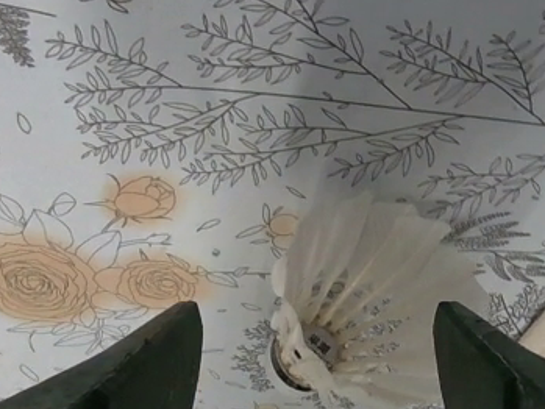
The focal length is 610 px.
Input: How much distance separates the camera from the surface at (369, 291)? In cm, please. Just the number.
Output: 20.0
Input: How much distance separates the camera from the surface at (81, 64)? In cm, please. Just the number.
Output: 16.0
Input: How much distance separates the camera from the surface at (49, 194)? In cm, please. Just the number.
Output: 18.8
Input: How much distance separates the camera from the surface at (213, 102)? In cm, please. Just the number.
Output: 16.8
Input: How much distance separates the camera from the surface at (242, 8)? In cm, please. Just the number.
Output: 15.0
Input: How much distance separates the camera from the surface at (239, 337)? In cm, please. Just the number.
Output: 23.9
